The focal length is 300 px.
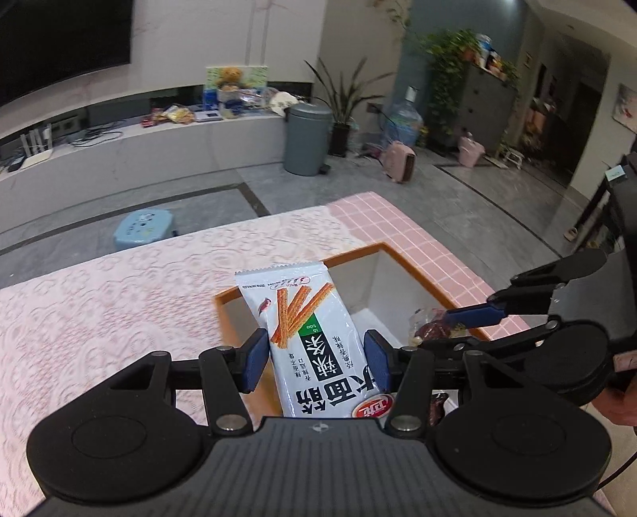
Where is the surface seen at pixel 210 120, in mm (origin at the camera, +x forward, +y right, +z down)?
(1385, -588, -770)

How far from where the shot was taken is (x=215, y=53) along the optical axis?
1303mm

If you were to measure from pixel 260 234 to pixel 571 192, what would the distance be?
13.396 feet

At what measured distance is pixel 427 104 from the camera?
2.23 metres

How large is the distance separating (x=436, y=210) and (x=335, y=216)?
1.16 m

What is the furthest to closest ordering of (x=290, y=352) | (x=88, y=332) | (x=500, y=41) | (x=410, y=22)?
(x=500, y=41) > (x=410, y=22) > (x=88, y=332) > (x=290, y=352)

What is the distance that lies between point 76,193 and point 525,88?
4.68 m

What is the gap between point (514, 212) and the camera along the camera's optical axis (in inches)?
70.07

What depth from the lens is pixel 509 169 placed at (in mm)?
2659

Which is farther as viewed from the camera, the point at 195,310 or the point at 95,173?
the point at 95,173

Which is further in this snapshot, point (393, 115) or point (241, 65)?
point (393, 115)

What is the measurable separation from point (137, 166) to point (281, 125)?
0.84 m

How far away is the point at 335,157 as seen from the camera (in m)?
1.94

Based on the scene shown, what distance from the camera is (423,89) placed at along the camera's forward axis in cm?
211.7

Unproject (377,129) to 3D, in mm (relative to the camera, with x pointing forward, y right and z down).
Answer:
(2233, 467, -1098)

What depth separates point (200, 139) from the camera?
1.39 metres

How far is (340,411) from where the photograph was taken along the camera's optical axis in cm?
13.2

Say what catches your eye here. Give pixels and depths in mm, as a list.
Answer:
- stick pack [306,330]: 154 mm
